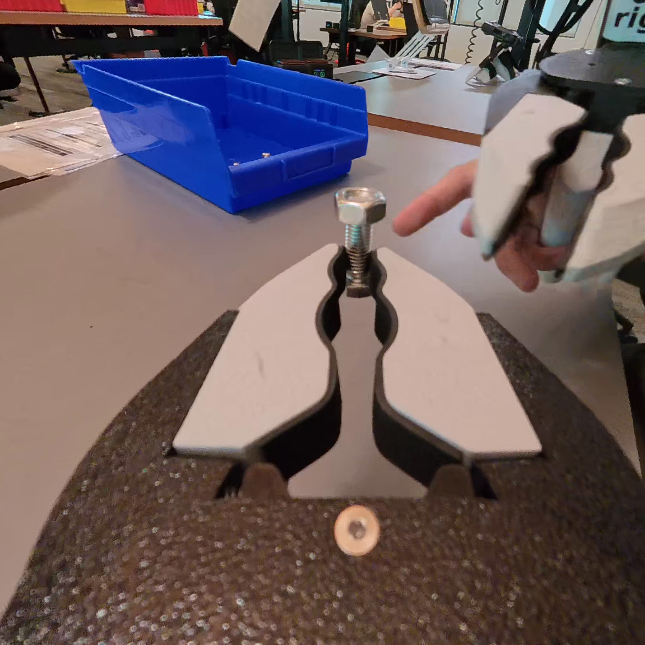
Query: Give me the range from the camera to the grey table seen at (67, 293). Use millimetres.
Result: 280
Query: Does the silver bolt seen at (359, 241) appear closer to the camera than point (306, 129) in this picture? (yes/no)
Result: Yes.
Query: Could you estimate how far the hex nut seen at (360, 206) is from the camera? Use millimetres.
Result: 113
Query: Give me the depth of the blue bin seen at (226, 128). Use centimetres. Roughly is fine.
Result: 59
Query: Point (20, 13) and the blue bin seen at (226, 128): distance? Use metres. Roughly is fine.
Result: 1.31
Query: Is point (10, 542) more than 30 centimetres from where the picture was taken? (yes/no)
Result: No.
